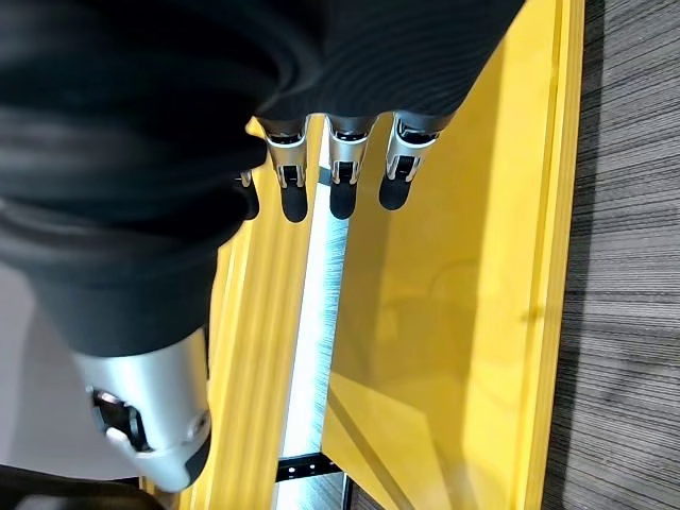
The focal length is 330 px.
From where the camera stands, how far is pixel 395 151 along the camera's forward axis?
153mm

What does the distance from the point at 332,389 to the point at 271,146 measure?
0.754 metres

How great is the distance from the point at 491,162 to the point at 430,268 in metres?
0.194

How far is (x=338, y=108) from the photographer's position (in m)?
0.084

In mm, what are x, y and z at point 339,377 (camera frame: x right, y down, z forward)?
(36, 249, 787)

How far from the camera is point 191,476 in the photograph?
0.094 meters

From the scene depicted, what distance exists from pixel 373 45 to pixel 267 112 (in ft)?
0.111

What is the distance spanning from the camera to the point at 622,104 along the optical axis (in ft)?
1.826

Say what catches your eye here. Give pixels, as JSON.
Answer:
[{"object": "yellow shelf", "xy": [446, 318]}]

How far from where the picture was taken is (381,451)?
66.2cm

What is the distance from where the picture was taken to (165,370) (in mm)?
81

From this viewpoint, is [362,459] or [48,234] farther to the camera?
[362,459]

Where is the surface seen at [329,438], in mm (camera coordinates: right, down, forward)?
(14, 396, 801)

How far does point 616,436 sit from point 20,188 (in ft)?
2.459

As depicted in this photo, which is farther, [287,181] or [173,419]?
[287,181]

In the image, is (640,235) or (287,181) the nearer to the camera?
(287,181)

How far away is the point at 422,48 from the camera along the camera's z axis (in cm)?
6.8

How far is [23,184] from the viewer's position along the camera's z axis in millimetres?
52
